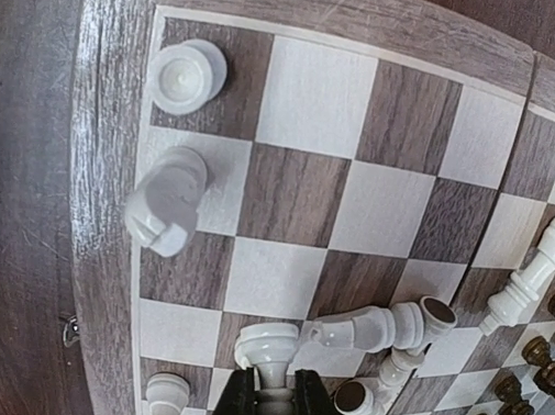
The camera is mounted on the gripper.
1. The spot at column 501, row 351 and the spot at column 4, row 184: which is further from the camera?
spot at column 501, row 351
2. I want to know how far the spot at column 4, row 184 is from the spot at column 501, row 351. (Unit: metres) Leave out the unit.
0.242
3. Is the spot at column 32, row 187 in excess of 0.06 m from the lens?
Yes
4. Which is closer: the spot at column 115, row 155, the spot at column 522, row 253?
spot at column 115, row 155
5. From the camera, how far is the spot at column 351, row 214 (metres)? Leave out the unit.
0.116
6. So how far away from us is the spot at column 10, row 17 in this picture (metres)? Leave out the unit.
0.099
